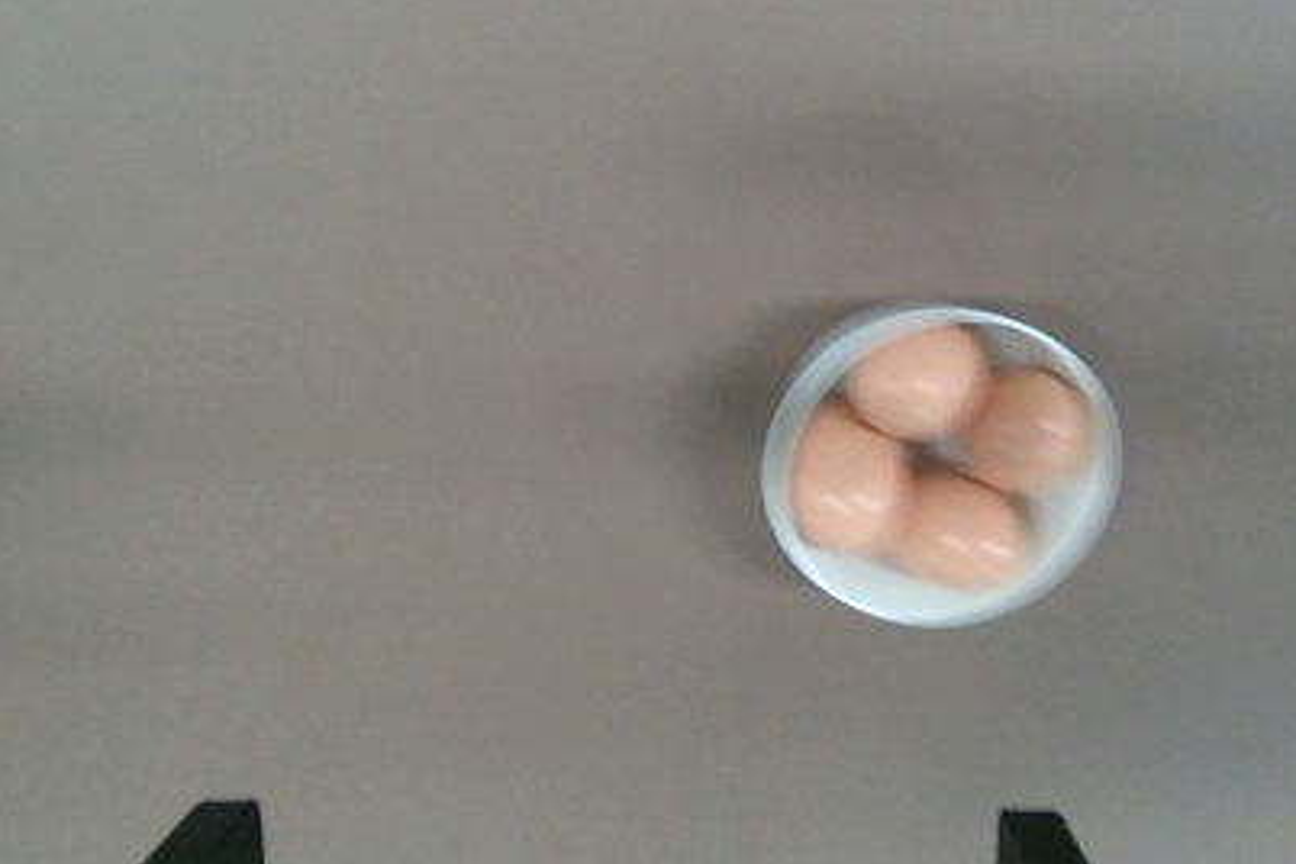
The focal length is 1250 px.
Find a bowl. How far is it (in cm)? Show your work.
Location: (1071, 514)
Endpoints: (866, 614), (1013, 320)
Span in the image = √((1013 − 866)² + (614 − 320)²) = 329 px
True span ≈ 11.9 cm
Distance from the camera = focal length × true span ÷ span in the image = 1250 × 11.9 ÷ 329 = 45.2 cm
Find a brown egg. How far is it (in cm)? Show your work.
Location: (913, 391)
Endpoints: (862, 416), (986, 354)
Span in the image = √((986 − 862)² + (416 − 354)²) = 139 px
True span ≈ 4.7 cm
Distance from the camera = focal length × true span ÷ span in the image = 1250 × 4.7 ÷ 139 = 42.3 cm
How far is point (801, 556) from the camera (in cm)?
44.6
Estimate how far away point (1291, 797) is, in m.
0.56
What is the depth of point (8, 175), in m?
0.41
